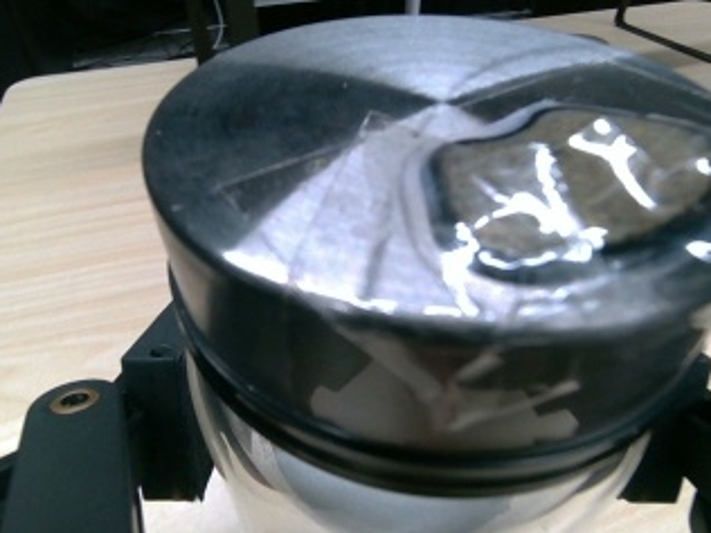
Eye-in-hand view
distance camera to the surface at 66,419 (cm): 6.4
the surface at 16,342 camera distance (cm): 23.1
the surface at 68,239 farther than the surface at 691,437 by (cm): 21.2
